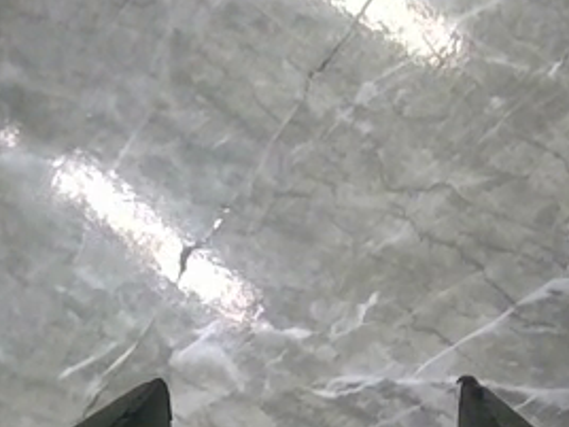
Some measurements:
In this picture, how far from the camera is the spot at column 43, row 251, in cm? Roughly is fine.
Close to 28 centimetres.
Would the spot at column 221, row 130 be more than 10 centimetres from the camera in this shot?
yes
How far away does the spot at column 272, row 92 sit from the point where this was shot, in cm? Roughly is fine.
25 centimetres, roughly.
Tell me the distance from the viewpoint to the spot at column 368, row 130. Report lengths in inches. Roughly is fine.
Approximately 10 inches.
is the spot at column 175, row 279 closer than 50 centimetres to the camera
yes
